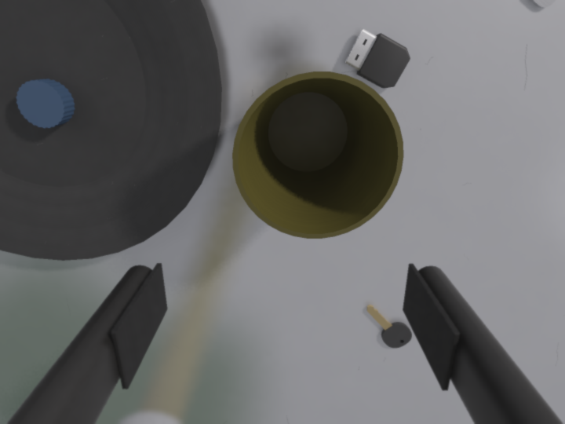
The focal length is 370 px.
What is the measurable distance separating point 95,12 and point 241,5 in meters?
0.094

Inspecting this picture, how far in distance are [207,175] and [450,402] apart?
0.336 m

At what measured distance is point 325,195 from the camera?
24.8cm

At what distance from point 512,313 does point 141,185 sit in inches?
13.46

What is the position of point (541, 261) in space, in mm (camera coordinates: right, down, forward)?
(222, 43, 319)

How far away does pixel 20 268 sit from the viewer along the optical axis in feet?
1.047

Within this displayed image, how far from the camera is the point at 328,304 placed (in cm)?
33.5

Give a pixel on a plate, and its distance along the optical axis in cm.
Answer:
(114,126), 26.8 cm

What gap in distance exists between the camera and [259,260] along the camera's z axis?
31.7 centimetres

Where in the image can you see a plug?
(378, 59)

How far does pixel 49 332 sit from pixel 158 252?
0.141m

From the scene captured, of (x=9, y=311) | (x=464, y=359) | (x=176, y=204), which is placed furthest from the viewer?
(x=9, y=311)

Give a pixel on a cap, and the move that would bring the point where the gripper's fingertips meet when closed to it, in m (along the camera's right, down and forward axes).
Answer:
[45,103], offset (-0.160, -0.100, 0.113)

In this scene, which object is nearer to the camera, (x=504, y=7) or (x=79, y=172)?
(x=504, y=7)

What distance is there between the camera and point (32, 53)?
249 millimetres

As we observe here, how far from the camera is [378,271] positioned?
1.055 feet

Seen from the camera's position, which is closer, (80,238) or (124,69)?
(124,69)

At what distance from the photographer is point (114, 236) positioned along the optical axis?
0.945 feet

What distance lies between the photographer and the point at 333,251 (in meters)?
0.314

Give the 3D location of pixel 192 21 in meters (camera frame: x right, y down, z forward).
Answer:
(-0.056, -0.118, 0.230)

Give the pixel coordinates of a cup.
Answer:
(318, 155)

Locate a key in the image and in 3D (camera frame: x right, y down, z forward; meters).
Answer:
[391,330], at (0.101, 0.109, 0.342)
